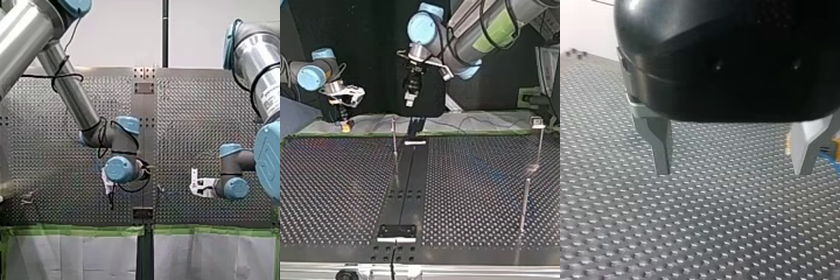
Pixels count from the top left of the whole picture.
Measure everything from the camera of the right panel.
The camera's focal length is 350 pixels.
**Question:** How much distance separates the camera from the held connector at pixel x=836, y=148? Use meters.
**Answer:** 0.415 meters.

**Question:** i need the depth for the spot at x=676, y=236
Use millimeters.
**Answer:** 454 millimeters.

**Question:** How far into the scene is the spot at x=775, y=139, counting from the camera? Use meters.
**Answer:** 0.738 meters.

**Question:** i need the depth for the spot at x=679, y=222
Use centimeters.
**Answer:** 47.8 centimeters.

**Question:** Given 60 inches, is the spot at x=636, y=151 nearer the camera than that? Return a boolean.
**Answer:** True

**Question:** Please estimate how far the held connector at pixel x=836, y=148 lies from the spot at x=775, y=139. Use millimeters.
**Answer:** 323 millimeters.

